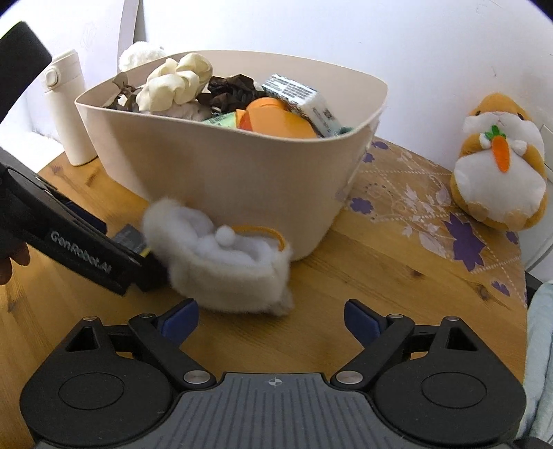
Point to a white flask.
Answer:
(67,110)

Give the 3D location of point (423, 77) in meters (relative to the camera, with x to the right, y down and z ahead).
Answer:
(0.203, -0.223, 0.258)

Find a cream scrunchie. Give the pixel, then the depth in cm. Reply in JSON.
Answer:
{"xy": [176, 84], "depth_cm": 18.1}

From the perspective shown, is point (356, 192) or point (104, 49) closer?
point (356, 192)

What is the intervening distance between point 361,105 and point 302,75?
0.249ft

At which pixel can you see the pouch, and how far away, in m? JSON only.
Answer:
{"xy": [221, 266], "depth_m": 0.142}

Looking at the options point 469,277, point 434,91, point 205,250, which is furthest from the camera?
point 434,91

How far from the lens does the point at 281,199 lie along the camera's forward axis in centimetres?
13.8

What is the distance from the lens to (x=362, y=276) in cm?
20.2

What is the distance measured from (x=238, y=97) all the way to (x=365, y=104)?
12.6 centimetres

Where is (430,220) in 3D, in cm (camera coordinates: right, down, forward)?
(17.0, -2.4, 24.7)

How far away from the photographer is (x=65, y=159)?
310mm

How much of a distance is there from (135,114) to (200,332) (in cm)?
15.1

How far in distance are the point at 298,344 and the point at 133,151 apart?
18.3cm

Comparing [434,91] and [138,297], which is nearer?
[138,297]

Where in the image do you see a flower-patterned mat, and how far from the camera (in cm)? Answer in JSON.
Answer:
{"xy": [431, 221], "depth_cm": 24.6}

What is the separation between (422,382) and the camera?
0.165 feet

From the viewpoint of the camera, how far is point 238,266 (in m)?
0.142

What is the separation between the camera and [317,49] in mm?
308

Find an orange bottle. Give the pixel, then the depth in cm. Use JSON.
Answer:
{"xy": [276, 119], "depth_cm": 16.1}

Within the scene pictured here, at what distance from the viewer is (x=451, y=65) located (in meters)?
0.222

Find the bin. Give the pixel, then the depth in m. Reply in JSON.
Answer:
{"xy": [241, 172], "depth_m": 0.130}

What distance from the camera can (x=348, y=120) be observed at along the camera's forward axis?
254 millimetres
